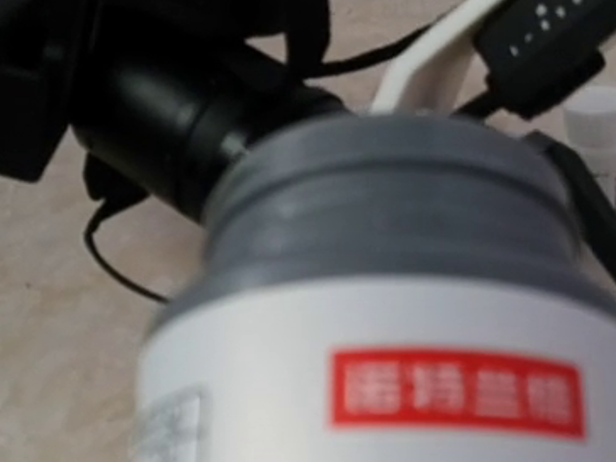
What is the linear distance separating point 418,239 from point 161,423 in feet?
0.084

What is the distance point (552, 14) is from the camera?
0.197m

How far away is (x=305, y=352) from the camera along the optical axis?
6.2 centimetres

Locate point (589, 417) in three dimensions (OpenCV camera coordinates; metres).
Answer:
(0.022, 0.014, 0.063)

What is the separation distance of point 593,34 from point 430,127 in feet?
0.441

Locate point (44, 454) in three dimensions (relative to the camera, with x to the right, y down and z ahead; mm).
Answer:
(-107, 89, 338)

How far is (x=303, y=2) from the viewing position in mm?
242

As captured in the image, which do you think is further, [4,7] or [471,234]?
[4,7]

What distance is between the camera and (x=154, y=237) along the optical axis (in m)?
0.462

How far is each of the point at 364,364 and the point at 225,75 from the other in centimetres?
21.0

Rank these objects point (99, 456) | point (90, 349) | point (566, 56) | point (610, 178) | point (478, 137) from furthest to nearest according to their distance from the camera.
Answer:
point (90, 349) > point (610, 178) > point (99, 456) > point (566, 56) > point (478, 137)

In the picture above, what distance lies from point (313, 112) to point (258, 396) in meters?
0.197

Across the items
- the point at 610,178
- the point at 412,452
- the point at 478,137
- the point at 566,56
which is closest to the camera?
the point at 412,452

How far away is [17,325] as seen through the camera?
1.385 ft

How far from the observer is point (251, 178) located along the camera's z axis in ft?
0.266

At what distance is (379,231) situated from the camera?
7.1cm

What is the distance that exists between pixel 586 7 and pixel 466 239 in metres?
0.141

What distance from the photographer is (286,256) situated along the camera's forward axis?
0.227 ft

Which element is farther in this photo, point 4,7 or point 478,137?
point 4,7

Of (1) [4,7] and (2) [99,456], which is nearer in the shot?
(1) [4,7]

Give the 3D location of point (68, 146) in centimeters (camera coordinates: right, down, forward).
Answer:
(-16.7, -5.9, 59.6)

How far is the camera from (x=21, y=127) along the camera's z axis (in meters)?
0.254

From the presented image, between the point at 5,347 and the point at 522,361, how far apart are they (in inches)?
15.13
